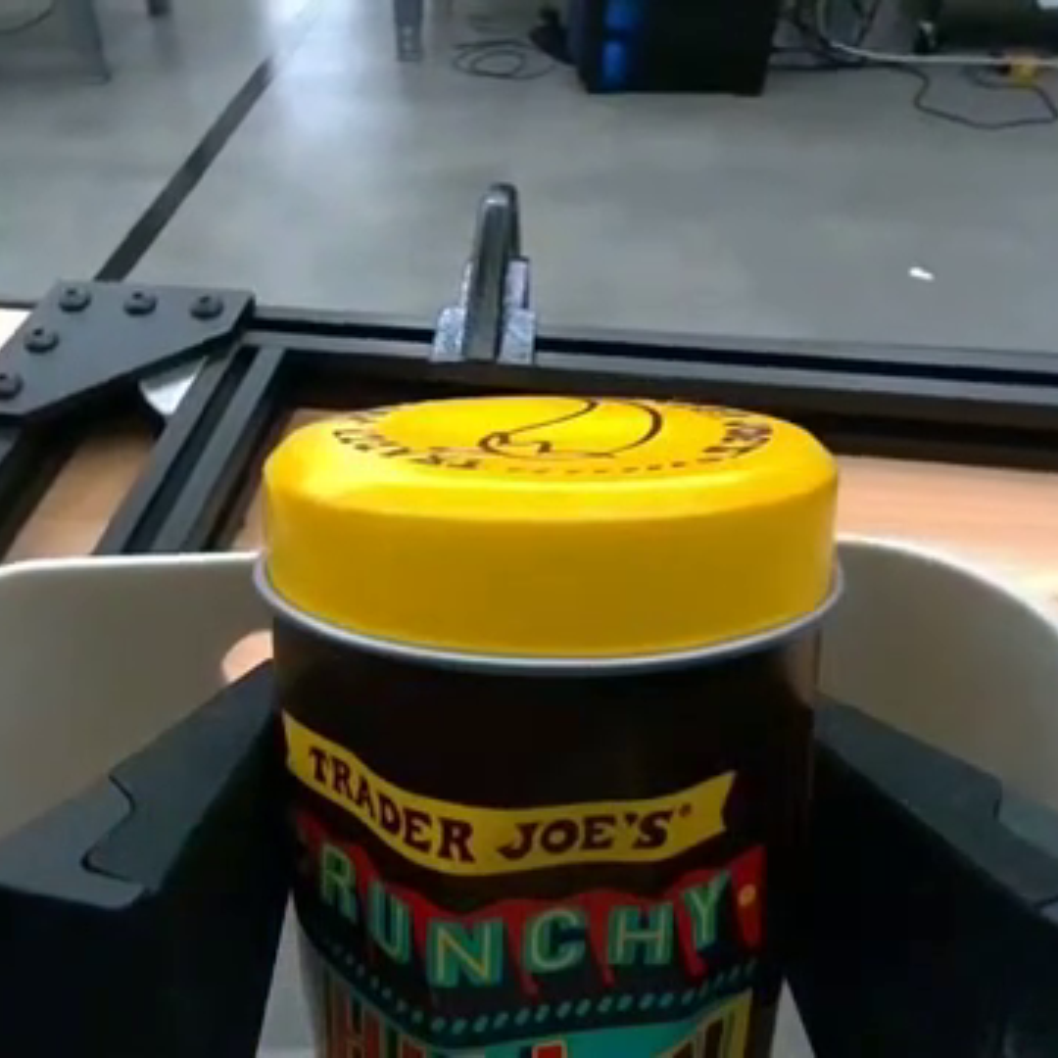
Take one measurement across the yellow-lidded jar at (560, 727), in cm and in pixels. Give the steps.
True size ≈ 4.3 cm
Opposite edges: (283, 727), (809, 727)
Size in pixels = 809 - 283 = 526 px
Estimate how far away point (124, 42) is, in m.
3.35
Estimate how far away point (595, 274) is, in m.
2.06
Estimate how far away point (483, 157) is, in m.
2.51
